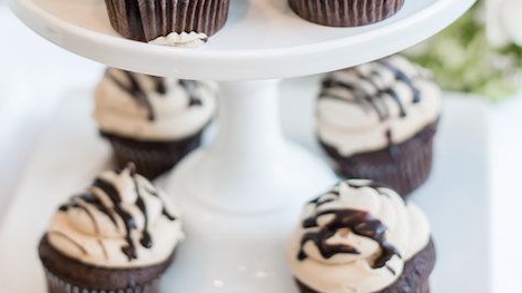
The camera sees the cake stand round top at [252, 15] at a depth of 878 mm.
